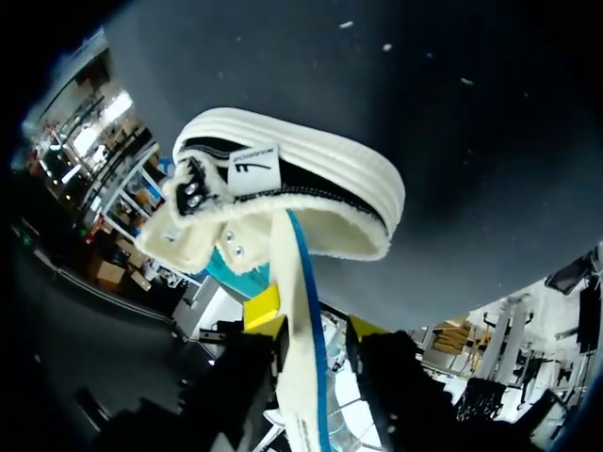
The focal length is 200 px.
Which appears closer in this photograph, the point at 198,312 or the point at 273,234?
the point at 273,234

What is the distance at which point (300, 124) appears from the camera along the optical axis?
12.6 cm

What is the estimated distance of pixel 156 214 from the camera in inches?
4.53

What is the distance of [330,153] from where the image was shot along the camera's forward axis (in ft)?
0.37

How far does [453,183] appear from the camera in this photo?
9.7 centimetres

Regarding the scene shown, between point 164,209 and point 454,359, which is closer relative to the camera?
point 164,209

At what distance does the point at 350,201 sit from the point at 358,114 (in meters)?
0.05

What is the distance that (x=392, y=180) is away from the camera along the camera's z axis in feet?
0.38

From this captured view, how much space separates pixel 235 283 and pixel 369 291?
1.161ft

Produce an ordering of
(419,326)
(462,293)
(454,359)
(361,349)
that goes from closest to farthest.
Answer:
1. (361,349)
2. (462,293)
3. (419,326)
4. (454,359)

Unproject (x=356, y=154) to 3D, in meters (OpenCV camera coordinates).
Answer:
(0.026, -0.053, 0.113)

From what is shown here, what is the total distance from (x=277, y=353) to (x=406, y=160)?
125 millimetres

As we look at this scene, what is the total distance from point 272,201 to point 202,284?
471.9 centimetres

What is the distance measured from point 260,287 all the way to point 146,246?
1.745 feet

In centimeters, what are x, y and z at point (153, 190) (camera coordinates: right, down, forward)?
(-212.7, -66.1, 190.3)

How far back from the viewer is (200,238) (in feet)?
0.58

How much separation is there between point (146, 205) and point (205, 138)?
310.3 centimetres

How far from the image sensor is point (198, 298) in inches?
151.01

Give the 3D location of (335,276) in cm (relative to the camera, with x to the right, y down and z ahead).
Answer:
(4.4, 7.3, 39.9)

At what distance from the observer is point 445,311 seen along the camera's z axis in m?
0.25

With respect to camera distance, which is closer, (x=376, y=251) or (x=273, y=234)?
(x=376, y=251)

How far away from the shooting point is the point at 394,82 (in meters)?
0.07

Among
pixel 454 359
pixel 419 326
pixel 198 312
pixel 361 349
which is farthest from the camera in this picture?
pixel 198 312
